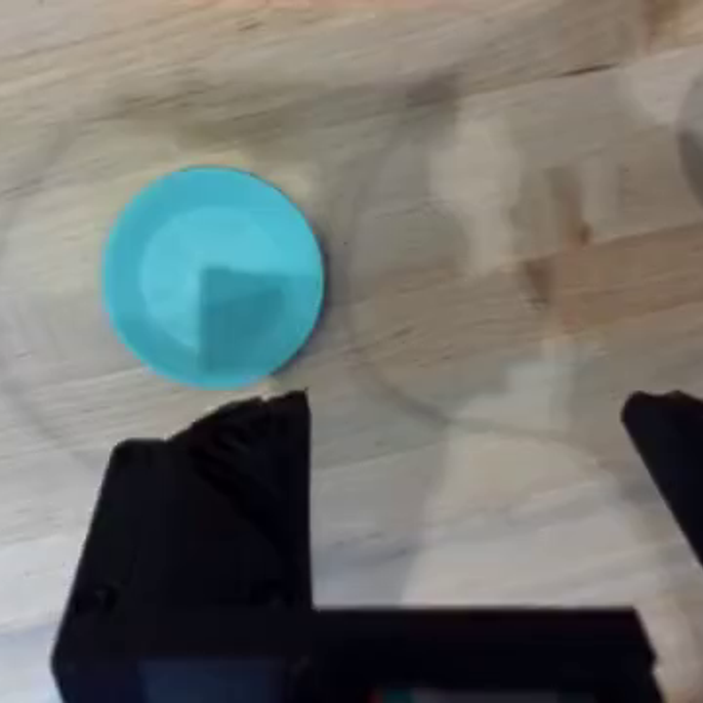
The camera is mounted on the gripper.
Q1. How wide must the gripper open to fit around the teal plate? I need it in m. Answer in a sentence.
A1. The true width of the teal plate is 0.114 metres.

